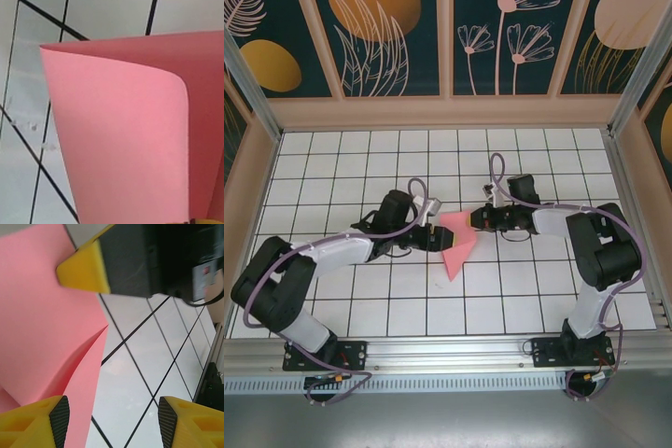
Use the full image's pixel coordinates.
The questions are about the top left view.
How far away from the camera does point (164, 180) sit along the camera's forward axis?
124mm

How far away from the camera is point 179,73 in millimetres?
119

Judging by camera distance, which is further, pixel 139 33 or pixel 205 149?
pixel 139 33

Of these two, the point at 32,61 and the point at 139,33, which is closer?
the point at 139,33

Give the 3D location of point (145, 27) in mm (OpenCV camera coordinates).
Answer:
(16, -40, 203)

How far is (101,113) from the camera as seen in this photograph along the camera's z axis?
0.446 feet

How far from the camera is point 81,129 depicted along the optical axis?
0.146m

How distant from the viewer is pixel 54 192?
0.301 meters

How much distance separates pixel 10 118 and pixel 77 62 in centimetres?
26.1

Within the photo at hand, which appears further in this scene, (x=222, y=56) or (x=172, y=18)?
(x=172, y=18)

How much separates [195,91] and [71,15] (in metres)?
0.175

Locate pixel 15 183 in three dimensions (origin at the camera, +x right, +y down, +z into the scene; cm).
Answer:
(-7.5, 5.7, 37.1)

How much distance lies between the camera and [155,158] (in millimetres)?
125

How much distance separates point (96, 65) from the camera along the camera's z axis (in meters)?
0.129

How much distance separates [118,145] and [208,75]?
0.116 feet

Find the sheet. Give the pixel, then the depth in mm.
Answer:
(127, 125), 130 mm

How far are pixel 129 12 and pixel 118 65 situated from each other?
0.100 meters

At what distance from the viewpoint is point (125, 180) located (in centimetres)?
13.8
